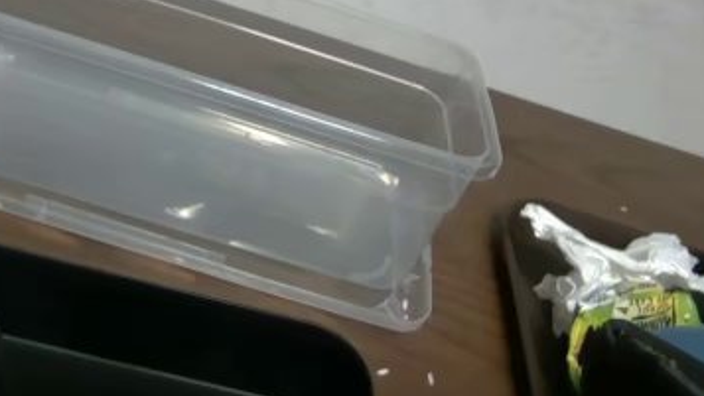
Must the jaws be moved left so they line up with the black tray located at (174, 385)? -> Yep.
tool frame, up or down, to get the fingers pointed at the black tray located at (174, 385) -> Down.
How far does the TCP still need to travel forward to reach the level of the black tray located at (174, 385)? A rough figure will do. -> ~12cm.
